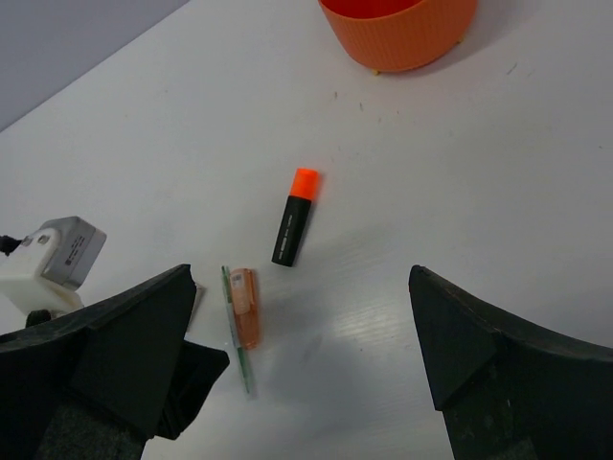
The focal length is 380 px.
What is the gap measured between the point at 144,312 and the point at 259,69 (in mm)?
442

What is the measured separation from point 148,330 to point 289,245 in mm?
278

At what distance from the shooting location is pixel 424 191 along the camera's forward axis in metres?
0.357

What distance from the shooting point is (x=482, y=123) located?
0.351 metres

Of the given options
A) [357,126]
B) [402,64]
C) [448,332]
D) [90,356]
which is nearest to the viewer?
[90,356]

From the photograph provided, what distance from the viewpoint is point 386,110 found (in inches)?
15.54

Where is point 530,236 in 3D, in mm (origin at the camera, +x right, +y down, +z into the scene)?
(180, 7, 311)

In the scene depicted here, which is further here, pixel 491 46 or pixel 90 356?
pixel 491 46

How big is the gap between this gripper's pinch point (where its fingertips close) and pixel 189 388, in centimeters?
18.4

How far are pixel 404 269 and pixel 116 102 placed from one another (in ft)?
1.720

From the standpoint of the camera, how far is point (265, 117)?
0.459 meters

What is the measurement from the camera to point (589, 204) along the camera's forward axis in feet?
0.983

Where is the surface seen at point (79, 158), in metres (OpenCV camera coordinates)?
(-0.376, -0.109, 0.593)

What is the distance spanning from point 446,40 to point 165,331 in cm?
35.3

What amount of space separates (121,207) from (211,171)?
0.512 ft

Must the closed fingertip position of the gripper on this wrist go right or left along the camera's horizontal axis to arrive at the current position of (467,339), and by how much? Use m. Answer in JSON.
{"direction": "right", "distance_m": 0.043}

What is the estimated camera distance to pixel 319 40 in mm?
456

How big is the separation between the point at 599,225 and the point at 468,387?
279 mm

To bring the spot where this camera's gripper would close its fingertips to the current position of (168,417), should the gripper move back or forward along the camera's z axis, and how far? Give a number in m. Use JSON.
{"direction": "forward", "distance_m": 0.095}

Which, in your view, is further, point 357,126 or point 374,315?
point 357,126

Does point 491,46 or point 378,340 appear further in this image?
point 491,46

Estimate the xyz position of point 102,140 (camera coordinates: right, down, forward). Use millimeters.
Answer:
(-330, -135, 580)

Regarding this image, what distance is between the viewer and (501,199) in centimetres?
32.7

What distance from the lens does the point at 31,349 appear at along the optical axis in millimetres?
68

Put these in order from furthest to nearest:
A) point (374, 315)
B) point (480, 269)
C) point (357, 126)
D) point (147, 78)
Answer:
point (147, 78), point (357, 126), point (374, 315), point (480, 269)

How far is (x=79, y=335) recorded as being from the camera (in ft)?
0.260

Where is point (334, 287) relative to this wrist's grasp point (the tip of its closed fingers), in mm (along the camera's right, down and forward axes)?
(25, 39, 220)
